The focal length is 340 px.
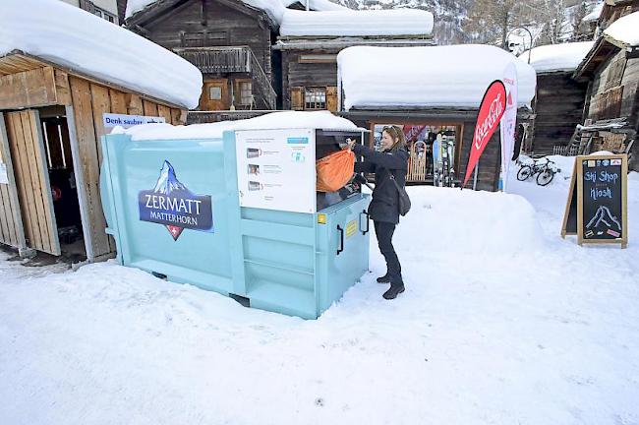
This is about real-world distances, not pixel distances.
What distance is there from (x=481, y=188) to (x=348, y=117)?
178 inches

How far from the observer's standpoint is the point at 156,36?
16.9 meters

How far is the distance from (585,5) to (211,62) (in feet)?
129

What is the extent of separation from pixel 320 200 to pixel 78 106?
3.55 metres

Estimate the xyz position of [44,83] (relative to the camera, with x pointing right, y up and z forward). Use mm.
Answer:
(-3319, 1561, 4121)

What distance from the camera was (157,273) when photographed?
412 centimetres

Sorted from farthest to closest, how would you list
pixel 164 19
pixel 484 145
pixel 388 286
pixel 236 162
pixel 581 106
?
1. pixel 581 106
2. pixel 164 19
3. pixel 484 145
4. pixel 388 286
5. pixel 236 162

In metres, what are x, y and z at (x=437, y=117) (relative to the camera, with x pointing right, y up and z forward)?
(3.24, 2.60, 9.34)

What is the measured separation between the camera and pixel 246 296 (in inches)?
136

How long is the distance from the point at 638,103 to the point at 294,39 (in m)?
14.3

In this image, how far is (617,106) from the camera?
14484 mm

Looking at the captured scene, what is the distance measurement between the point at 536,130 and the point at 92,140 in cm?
2262

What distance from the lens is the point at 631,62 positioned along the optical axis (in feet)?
45.9

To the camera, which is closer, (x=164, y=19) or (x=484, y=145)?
(x=484, y=145)

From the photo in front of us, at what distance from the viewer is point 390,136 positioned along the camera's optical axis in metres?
3.45

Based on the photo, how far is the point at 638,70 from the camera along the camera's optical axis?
13.4 m

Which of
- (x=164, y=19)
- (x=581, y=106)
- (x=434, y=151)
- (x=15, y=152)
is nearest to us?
(x=15, y=152)

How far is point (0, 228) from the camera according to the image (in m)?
5.64

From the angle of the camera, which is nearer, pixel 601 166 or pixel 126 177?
pixel 126 177

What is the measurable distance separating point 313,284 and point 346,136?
163 cm

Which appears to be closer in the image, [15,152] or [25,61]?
[25,61]

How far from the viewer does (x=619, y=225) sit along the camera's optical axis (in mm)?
5211

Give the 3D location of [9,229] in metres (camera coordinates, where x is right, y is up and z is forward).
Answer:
(-4.92, -0.27, 5.41)
